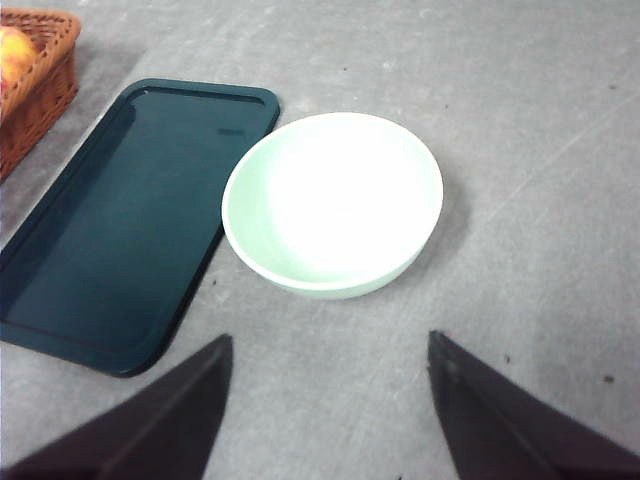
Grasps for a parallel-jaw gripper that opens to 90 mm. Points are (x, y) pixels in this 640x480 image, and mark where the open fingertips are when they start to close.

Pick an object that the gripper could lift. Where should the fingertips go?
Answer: [[211, 207], [289, 226]]

